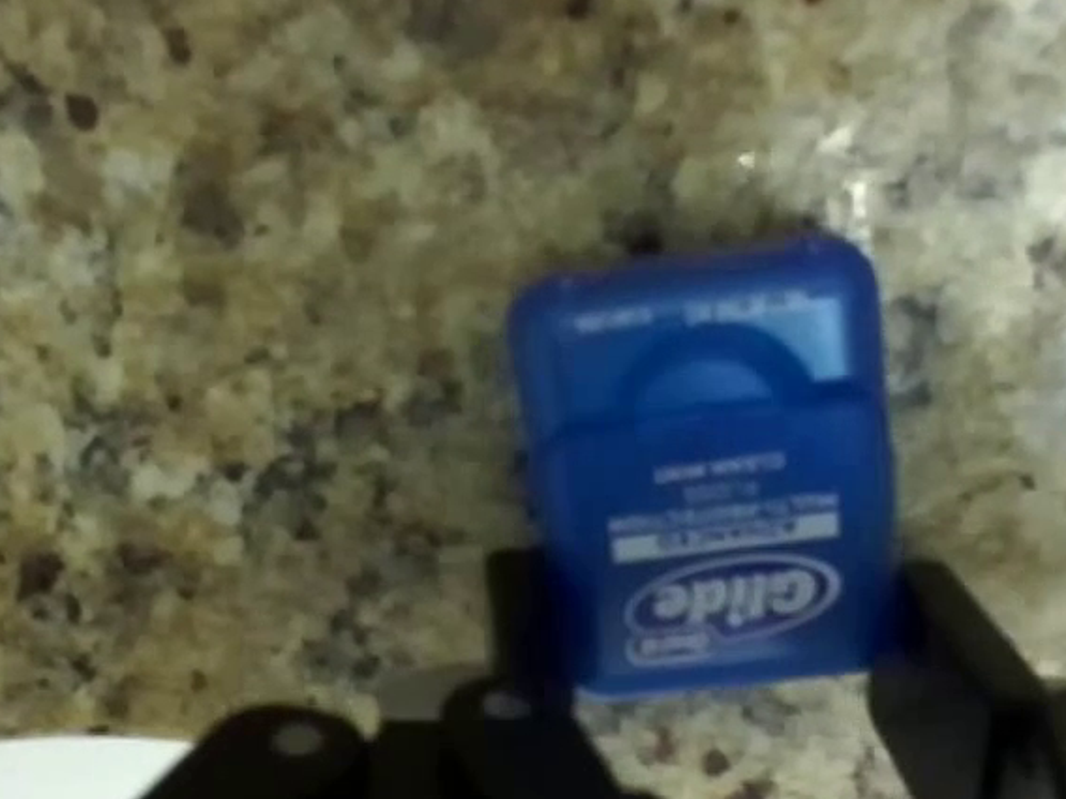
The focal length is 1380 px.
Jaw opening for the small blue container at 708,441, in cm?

3.9 centimetres.

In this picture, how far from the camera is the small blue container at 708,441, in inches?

5.7 inches.

